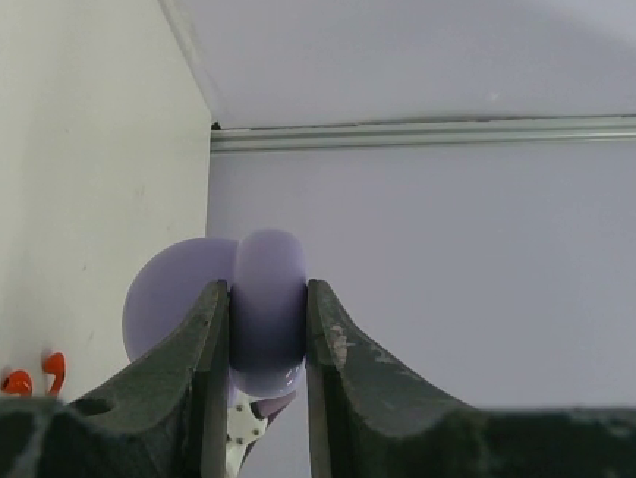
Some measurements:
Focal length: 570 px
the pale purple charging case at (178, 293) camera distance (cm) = 16.0
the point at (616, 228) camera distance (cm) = 89.4
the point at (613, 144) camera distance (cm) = 92.9
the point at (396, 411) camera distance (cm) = 7.2
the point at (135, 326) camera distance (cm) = 15.9
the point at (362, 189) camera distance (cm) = 93.0
